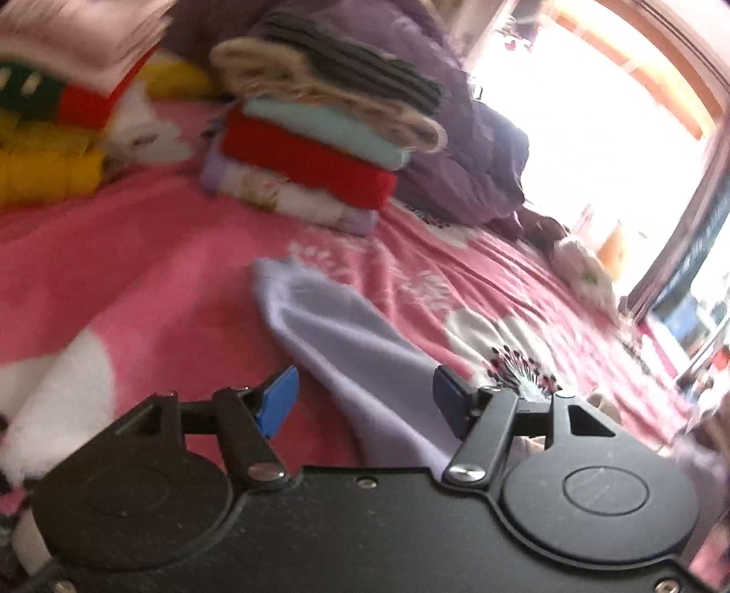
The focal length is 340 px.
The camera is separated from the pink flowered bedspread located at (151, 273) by 18.3 centimetres.
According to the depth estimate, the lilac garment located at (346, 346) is 22.8 centimetres from the camera.
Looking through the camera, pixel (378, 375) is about 22.4 centimetres away.
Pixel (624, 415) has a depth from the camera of 35.0 centimetres.
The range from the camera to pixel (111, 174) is 24.0 centimetres.
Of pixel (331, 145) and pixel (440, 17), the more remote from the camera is pixel (440, 17).
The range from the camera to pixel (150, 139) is 33.8 centimetres.
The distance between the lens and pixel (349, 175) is 35.3 centimetres.
